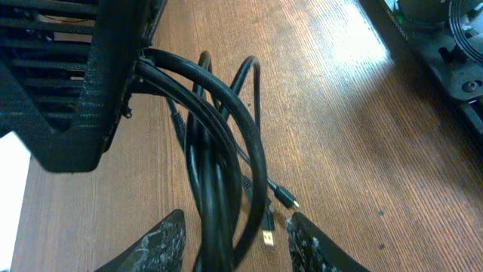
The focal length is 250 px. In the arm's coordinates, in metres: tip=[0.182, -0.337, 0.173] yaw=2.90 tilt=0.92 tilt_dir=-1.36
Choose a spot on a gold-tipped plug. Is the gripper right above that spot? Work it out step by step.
Gold-tipped plug: at (269, 238)
Where the gripper would land: (239, 223)
Gap right in the image ~ -0.064 m, after correcting for the viewing angle (in raw pixels, the point is right of the landing spot)
Gap up in the image ~ -0.015 m
Image right, in the arm's axes = (cos(yaw), sin(yaw)) = (cos(2.90), sin(2.90)) = (-0.971, 0.239)
Image up, in the arm's axes = (-sin(yaw), cos(yaw)) = (-0.239, -0.971)
Move = gap right * image right + gap up * image up = -0.064 * (-0.971, 0.239) + (-0.015) * (-0.239, -0.971) = (0.066, -0.001) m
Target = tip + move = (0.182, -0.337) + (0.066, -0.001) = (0.248, -0.338) m
Distance to move = sqrt(0.066**2 + (-0.001)**2) = 0.066 m
Lined up (within 0.02 m)? 0.066 >= 0.02, so no
